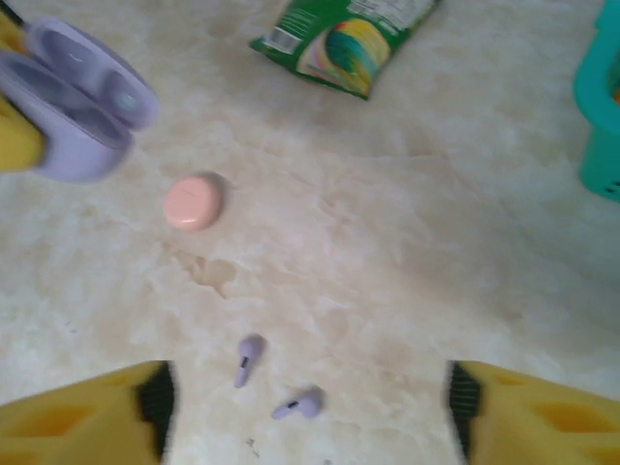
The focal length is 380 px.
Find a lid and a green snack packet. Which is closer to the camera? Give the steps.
Lid: at (68, 50), depth ≈ 13.5 cm
Green snack packet: at (336, 44), depth ≈ 33.0 cm
Compare the depths: 13.5 < 33.0
Closer to the camera: lid
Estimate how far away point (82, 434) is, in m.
0.060
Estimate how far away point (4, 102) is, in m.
0.119
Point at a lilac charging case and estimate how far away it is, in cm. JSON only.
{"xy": [76, 89], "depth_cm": 13.6}
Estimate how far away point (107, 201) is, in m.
0.355
